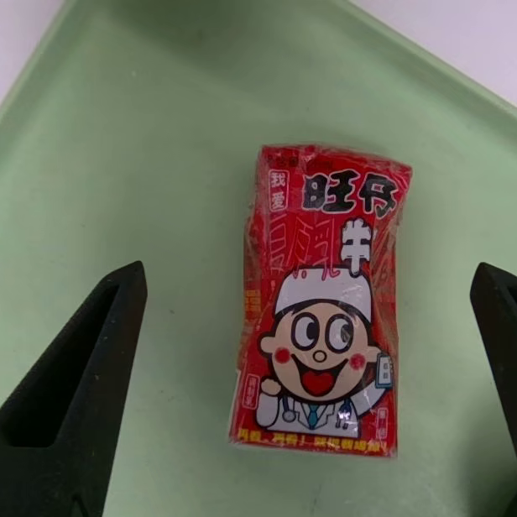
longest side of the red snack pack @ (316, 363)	0.085 metres
